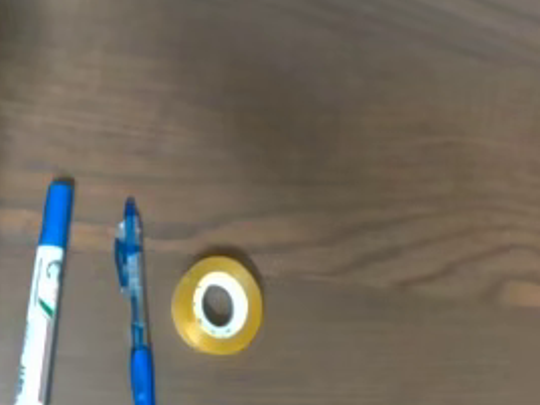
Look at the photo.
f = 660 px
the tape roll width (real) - 54 millimetres.
